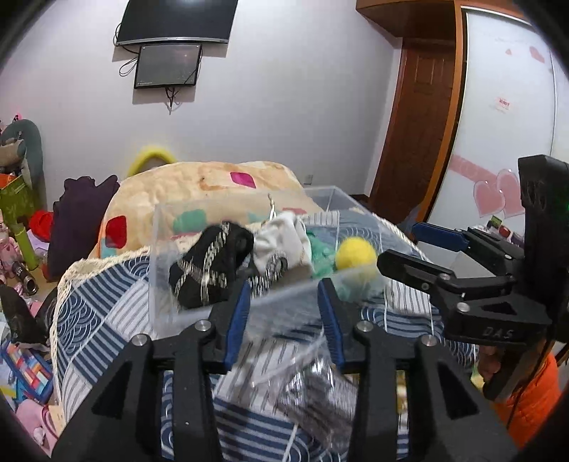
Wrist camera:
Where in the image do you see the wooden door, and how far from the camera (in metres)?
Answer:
(416, 117), 1.65 meters
